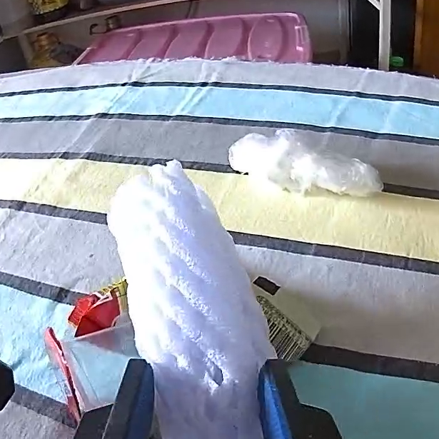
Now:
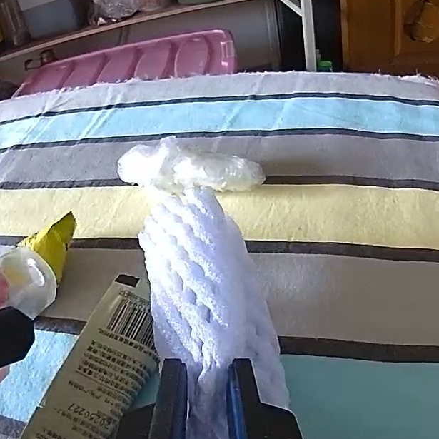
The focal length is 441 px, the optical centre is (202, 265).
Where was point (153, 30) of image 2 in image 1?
[224, 6]
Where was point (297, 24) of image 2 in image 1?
[372, 17]
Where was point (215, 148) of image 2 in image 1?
[326, 145]
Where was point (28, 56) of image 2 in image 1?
[94, 21]
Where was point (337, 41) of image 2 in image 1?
[410, 39]
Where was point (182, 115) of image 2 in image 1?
[285, 103]
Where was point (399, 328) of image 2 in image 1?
out of view
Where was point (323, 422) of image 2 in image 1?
out of view
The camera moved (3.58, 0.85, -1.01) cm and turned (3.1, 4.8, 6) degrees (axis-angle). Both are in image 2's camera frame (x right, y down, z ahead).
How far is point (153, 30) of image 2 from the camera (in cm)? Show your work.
In image 1: (224, 6)
Lens distortion: too large to triangulate
Estimated depth ≈ 108.4 cm
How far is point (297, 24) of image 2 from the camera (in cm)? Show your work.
In image 1: (372, 17)
Lens distortion: too large to triangulate
Estimated depth ≈ 101.4 cm
